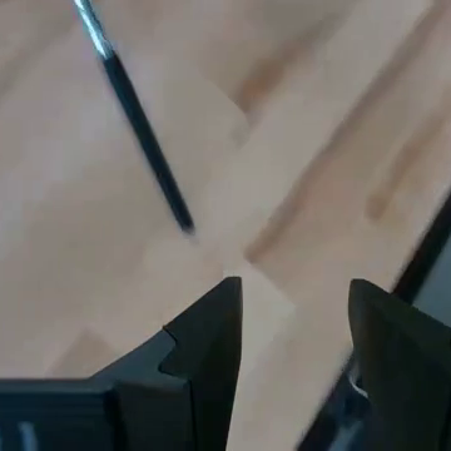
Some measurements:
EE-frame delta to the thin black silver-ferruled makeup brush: Left by 7.6 cm, up by 6.1 cm and forward by 9.0 cm
